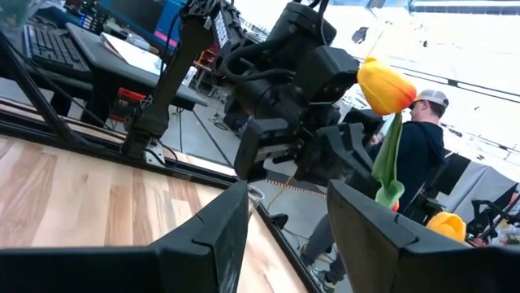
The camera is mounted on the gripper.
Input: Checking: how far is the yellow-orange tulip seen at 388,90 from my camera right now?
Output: Approx. 20 cm.
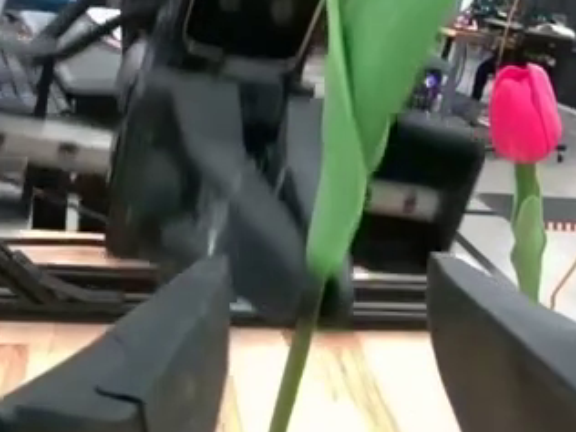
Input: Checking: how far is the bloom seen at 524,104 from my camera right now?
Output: Approx. 28 cm.
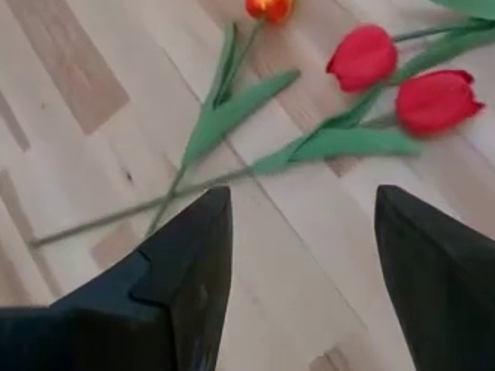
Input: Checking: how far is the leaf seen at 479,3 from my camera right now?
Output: Approx. 30 cm.
